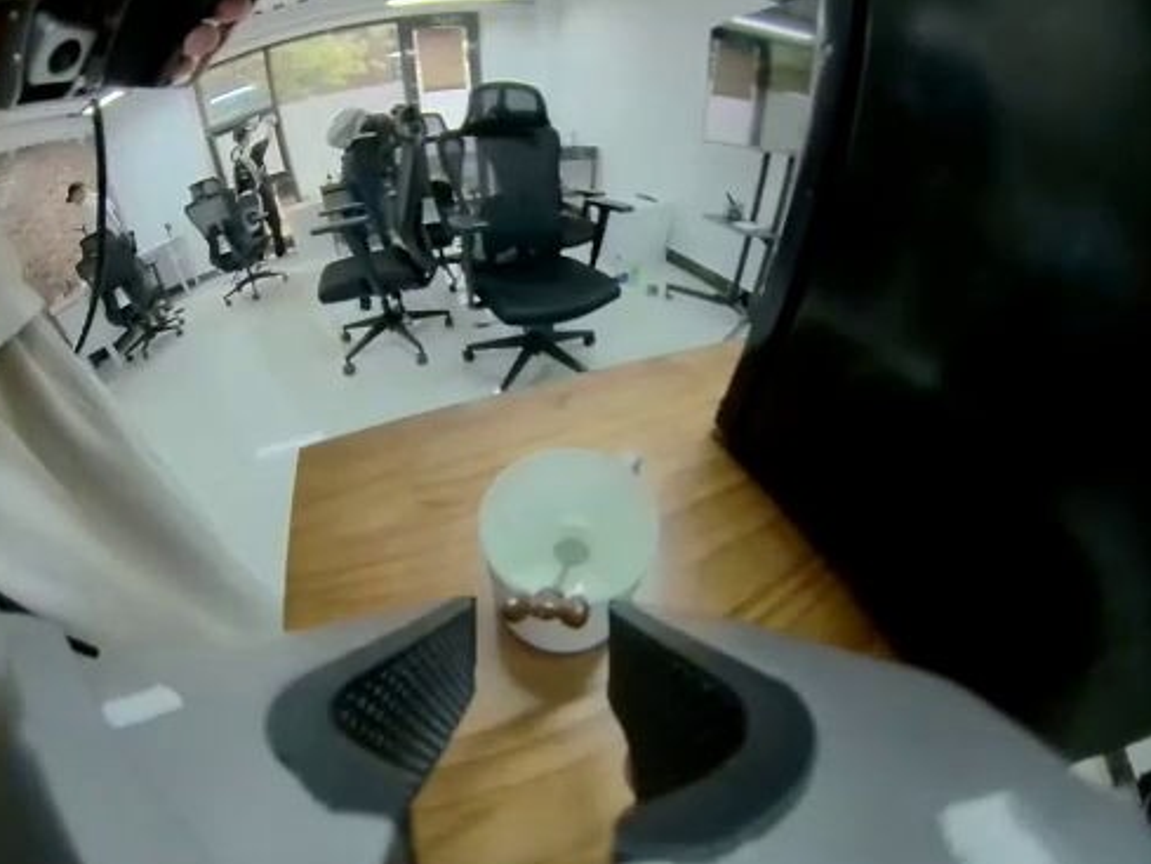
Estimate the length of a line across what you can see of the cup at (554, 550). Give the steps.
Real size ≈ 7.3 cm
Edge pixels: (483, 550), (655, 550)
Apparent size = 655 - 483 = 172 px
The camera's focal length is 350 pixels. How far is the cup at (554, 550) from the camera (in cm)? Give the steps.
Distance from the camera = focal length * real size / apparent size = 350 * 7.3 / 172 = 14.9 cm
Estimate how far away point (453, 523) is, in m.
0.259
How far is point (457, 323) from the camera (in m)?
2.002
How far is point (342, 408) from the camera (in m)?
1.524
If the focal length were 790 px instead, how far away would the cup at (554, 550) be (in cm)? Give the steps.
Distance from the camera = focal length * real size / apparent size = 790 * 7.3 / 172 = 33.5 cm
